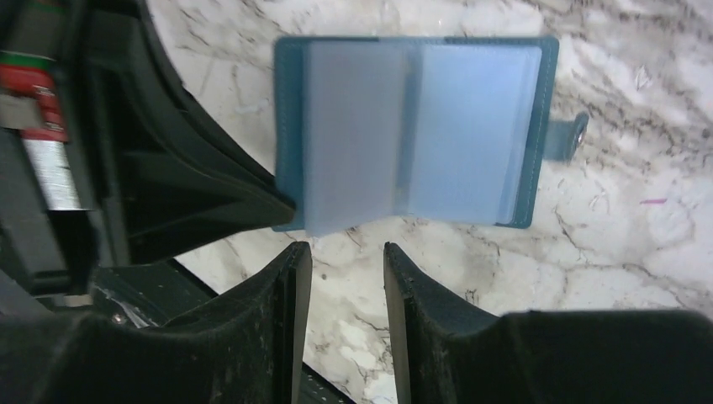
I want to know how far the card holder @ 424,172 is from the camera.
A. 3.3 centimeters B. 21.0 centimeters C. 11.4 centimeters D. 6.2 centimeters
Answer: B
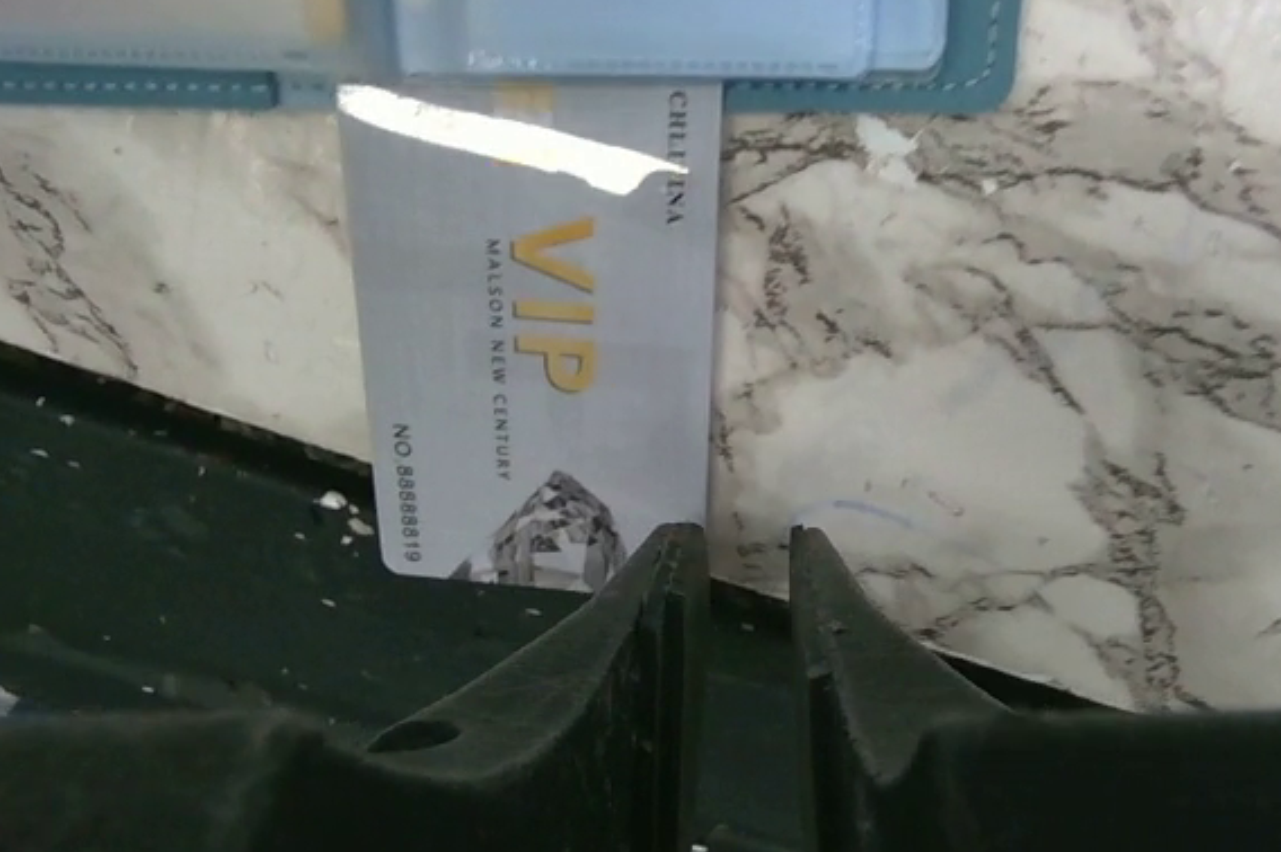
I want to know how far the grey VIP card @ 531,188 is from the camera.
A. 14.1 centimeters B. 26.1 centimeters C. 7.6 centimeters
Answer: A
